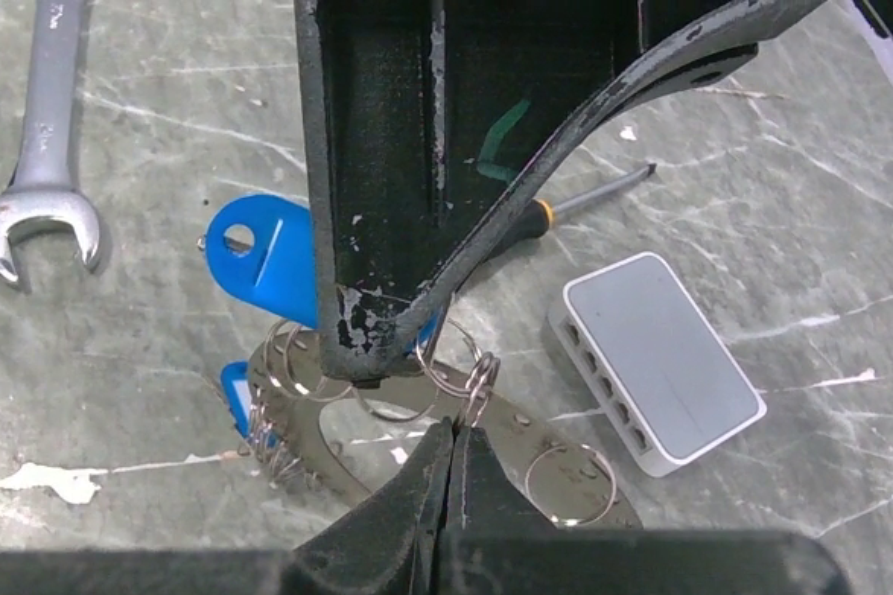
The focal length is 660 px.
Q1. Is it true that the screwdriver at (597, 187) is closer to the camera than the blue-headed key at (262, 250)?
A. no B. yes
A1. A.

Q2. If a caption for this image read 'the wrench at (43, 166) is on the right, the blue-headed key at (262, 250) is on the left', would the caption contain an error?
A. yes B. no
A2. A.

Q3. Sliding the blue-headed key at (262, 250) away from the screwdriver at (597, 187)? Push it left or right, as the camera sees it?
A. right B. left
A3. B.

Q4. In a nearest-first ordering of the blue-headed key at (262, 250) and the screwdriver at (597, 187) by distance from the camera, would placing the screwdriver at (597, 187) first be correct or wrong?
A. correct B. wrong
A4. B.

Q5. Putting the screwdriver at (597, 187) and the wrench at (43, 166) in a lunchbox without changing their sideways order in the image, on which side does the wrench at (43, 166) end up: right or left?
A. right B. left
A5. B.

